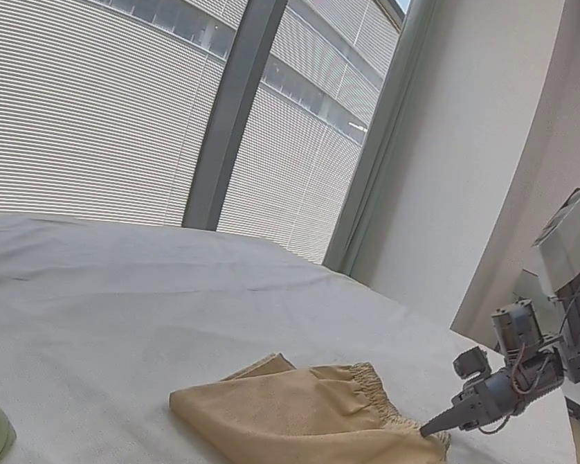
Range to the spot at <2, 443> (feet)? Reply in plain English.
In this image, the depth of the spot at <2, 443> is roughly 0.6 ft.
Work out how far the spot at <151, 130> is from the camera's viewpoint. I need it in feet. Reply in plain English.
The spot at <151, 130> has a depth from the camera of 4.6 ft.
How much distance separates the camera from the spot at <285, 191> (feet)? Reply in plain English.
The picture puts the spot at <285, 191> at a depth of 6.4 ft.
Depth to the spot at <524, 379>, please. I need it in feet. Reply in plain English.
Judging by eye, the spot at <524, 379> is 1.1 ft from the camera.
